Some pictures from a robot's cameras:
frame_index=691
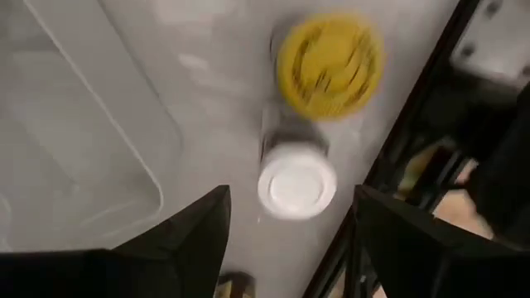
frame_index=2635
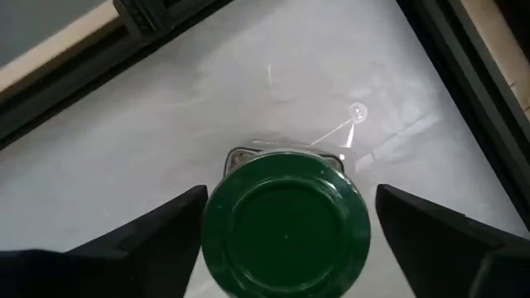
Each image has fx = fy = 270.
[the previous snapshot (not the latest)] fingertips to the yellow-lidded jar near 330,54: 6.5 centimeters.
